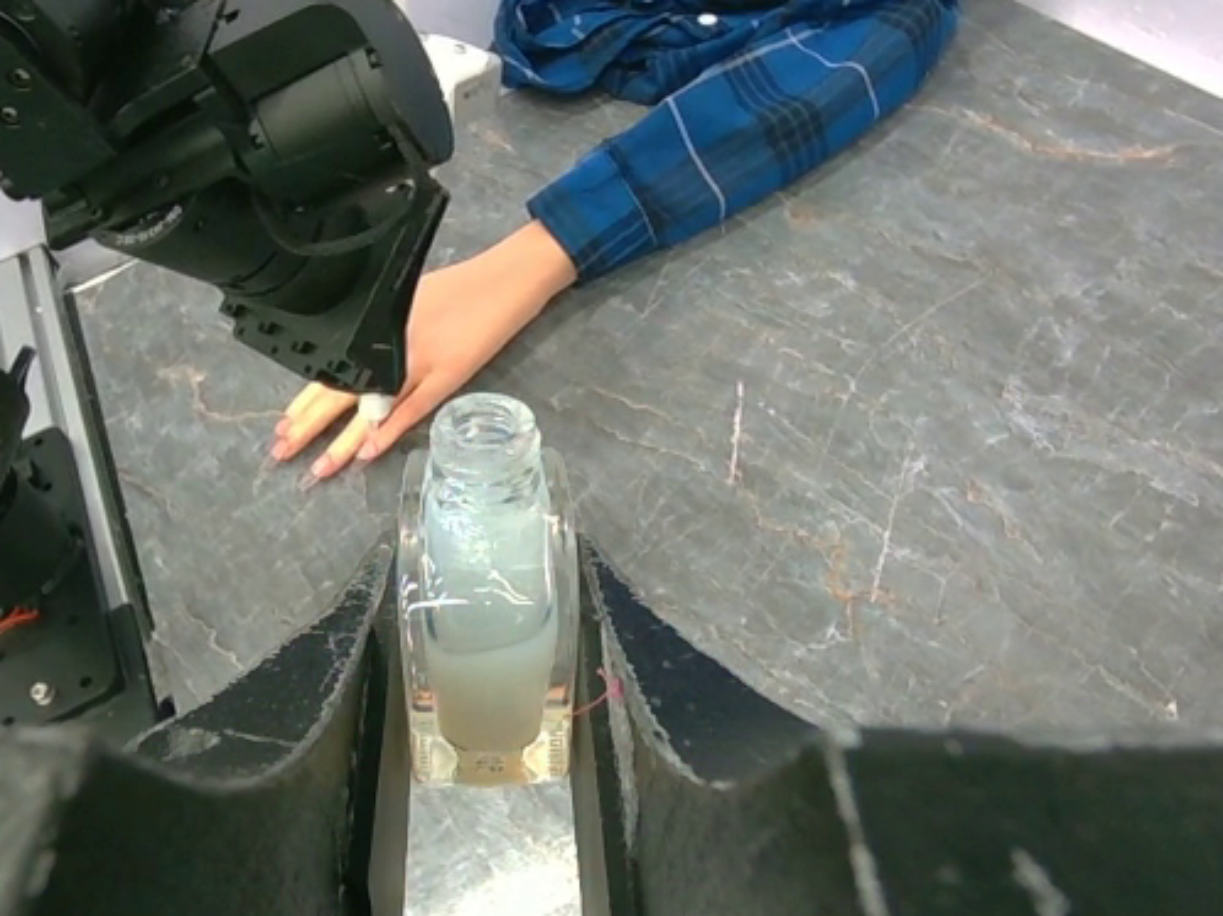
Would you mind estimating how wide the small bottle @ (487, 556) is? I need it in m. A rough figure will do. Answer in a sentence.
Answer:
The small bottle @ (487, 556) measures 0.02 meters across.
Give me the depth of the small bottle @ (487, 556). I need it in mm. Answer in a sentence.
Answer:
The depth of the small bottle @ (487, 556) is 109 millimeters.
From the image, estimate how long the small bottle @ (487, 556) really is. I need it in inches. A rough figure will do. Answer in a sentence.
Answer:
The estimated length of the small bottle @ (487, 556) is 2 inches.
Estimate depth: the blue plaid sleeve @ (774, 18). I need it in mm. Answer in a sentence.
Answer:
From the lens, the blue plaid sleeve @ (774, 18) is about 648 millimeters away.
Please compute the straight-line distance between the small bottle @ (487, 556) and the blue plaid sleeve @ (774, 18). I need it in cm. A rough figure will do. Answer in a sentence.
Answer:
The real-world distance between the small bottle @ (487, 556) and the blue plaid sleeve @ (774, 18) is approximately 64 centimeters.
